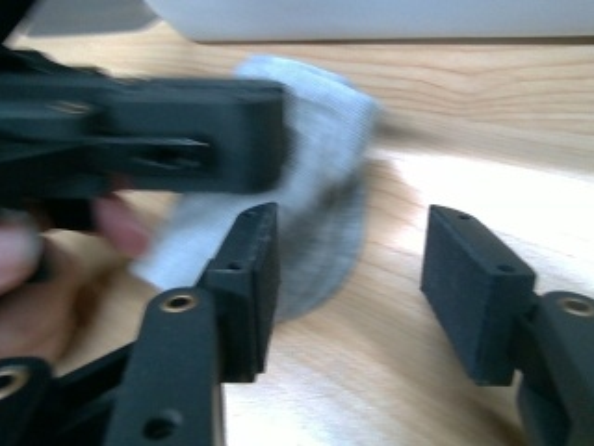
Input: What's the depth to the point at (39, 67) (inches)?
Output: 5.1 in
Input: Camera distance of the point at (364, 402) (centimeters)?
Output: 10.6 cm
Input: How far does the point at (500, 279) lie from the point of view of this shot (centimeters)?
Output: 6.5 cm
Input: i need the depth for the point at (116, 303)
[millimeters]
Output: 170 mm
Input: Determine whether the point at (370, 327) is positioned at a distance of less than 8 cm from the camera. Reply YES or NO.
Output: NO
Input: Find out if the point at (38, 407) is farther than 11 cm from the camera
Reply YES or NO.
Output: NO
